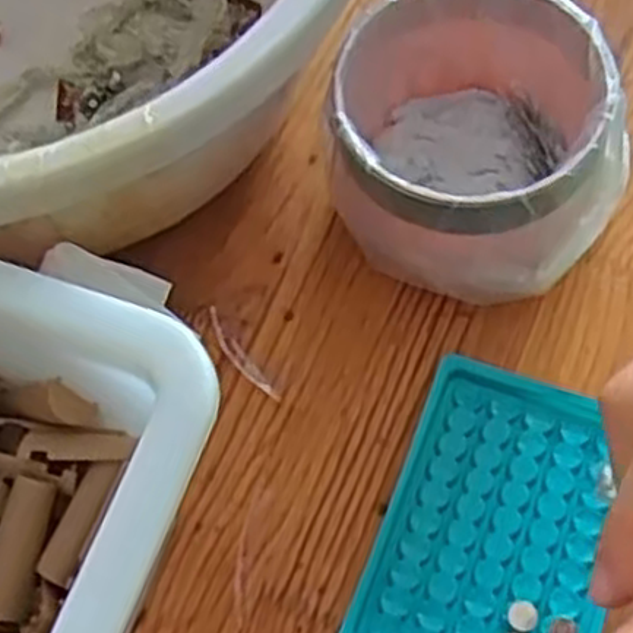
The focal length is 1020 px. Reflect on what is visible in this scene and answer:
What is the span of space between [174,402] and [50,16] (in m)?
0.304

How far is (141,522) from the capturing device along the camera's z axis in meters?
0.322

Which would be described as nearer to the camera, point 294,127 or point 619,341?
point 619,341

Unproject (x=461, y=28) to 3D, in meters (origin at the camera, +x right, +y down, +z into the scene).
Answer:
(0.067, -0.133, 0.464)

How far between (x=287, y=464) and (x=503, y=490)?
0.303 feet

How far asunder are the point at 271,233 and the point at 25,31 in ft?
0.606

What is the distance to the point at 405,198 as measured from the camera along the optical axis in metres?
0.401

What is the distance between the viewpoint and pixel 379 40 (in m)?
0.462

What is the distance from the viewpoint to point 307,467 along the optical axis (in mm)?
441

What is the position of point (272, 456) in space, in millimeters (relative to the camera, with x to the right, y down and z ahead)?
(-19, 60, 443)

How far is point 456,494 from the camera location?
425 millimetres

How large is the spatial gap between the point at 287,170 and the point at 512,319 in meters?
0.134

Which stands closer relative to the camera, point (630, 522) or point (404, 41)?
point (630, 522)

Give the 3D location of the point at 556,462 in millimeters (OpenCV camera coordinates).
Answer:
(101, 61, 426)

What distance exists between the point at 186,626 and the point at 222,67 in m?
0.220

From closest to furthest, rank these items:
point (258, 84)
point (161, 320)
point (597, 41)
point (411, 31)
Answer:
1. point (161, 320)
2. point (258, 84)
3. point (597, 41)
4. point (411, 31)

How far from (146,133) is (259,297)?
13.8 cm

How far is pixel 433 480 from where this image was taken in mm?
429

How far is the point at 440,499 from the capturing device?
0.425m

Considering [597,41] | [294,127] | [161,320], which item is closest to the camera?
[161,320]

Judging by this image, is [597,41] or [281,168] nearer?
[597,41]

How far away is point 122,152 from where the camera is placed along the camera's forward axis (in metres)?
0.351

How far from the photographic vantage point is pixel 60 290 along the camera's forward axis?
0.344m
